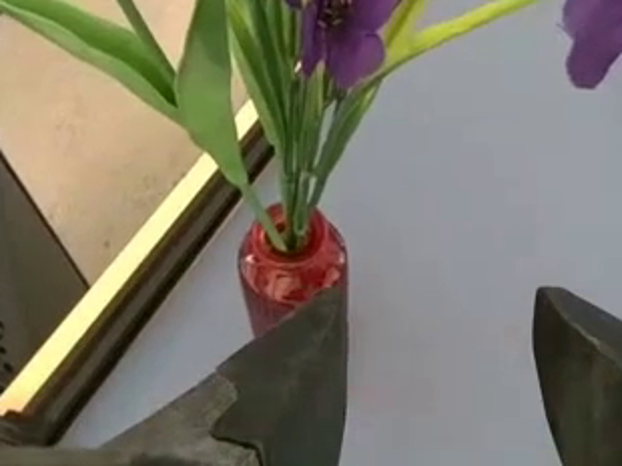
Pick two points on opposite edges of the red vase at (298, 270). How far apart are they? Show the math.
True size ≈ 5.0 cm
Edges: (241, 282), (345, 261)
Size in pixels = √((345 − 241)² + (282 − 261)²) = 106 px
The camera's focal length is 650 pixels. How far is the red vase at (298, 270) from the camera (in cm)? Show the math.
Depth = focal length × true size / size in pixels = 650 × 5.0 / 106 = 30.7 cm
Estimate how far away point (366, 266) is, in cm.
43.8
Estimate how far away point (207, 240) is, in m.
0.440
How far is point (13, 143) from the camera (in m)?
1.539
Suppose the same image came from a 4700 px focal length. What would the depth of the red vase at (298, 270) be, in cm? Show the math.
Depth = focal length × true size / size in pixels = 4700 × 5.0 / 106 = 221.7 cm
